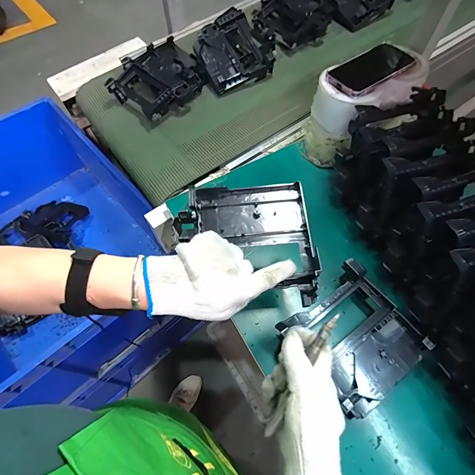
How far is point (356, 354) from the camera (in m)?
0.43
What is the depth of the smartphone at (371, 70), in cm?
56.6
